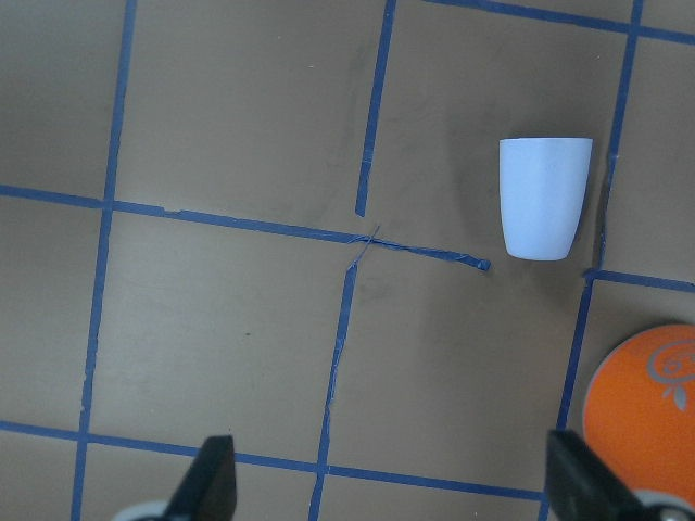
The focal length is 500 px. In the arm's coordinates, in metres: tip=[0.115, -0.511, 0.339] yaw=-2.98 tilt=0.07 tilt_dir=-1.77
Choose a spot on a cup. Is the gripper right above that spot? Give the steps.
Cup: at (544, 170)
Spot straight below the gripper: (356, 308)
Error right in the picture ~ 0.161 m
Error up in the picture ~ 0.122 m
Picture right, in the arm's axes = (cos(yaw), sin(yaw)) = (cos(-2.98), sin(-2.98)) = (-0.987, -0.161)
Picture up, in the arm's axes = (-sin(yaw), cos(yaw)) = (0.161, -0.987)
Move = error right * picture right + error up * picture up = 0.161 * (-0.987, -0.161) + 0.122 * (0.161, -0.987) = (-0.139, -0.146) m
Target = tip + move = (0.115, -0.511) + (-0.139, -0.146) = (-0.024, -0.657) m
Length of the move = sqrt((-0.139)**2 + (-0.146)**2) = 0.202 m
Lined up (within 0.02 m)? 0.202 >= 0.02, so no
